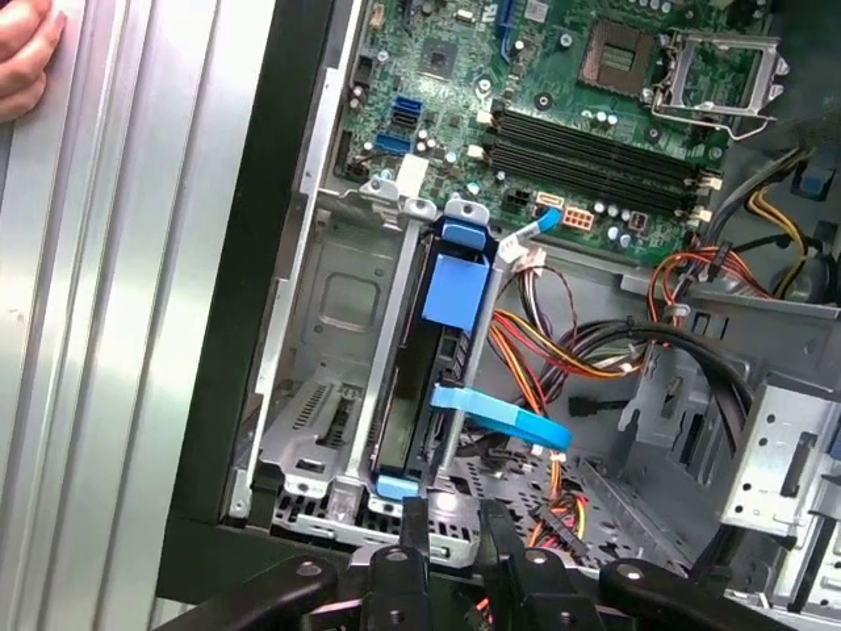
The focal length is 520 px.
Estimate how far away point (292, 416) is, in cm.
27.0
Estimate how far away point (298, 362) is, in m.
0.356
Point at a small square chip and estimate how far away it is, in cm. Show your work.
Pixel: (620, 51)
Endpoints: (608, 90), (627, 26)
Span in pixels = sqrt((627 - 608)^2 + (90 - 26)^2) = 67 px
Real span ≈ 4.1 cm
Distance from the camera = focal length * real span / span in pixels = 520 * 4.1 / 67 = 31.8 cm
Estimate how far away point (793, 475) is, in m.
0.212
